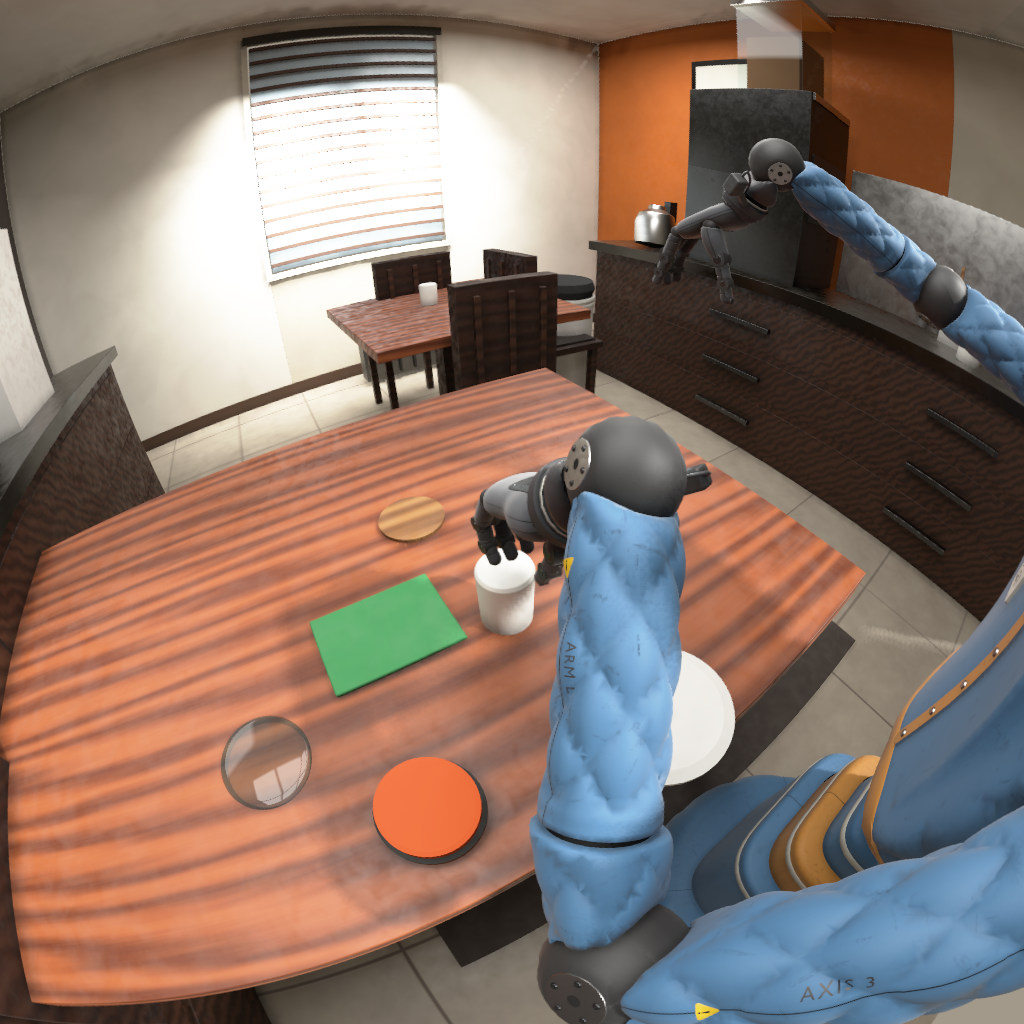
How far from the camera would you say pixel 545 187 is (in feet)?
10.027

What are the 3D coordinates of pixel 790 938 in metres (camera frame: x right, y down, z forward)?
(0.116, 0.178, 0.107)

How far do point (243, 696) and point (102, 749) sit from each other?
0.248 m

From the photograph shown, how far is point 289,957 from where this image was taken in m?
0.252

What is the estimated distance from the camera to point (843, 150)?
141.0 centimetres

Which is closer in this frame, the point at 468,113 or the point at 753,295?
the point at 753,295

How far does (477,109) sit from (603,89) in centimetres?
120.0

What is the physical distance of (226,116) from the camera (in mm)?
1656

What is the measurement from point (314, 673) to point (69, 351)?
315.2cm

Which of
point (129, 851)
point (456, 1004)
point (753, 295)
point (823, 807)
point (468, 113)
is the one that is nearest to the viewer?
point (129, 851)

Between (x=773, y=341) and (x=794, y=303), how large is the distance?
23.9 cm

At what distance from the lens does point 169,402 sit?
2.475 m

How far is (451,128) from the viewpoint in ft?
7.984

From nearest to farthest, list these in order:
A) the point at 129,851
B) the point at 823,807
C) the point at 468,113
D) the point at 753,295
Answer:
the point at 129,851
the point at 823,807
the point at 753,295
the point at 468,113

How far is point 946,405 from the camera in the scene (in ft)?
3.985

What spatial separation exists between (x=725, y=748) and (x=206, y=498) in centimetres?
99.2

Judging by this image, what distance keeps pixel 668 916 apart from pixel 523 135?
3.986 metres

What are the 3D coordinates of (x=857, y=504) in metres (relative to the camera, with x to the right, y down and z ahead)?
(1.626, -0.035, 1.752)

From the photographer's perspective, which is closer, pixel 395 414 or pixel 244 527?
pixel 244 527

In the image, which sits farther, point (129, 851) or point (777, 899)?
point (129, 851)

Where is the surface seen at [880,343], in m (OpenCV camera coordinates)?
(1.525, -0.697, 1.394)

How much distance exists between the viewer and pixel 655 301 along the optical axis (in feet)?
7.887

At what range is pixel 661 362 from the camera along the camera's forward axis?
2.565 meters
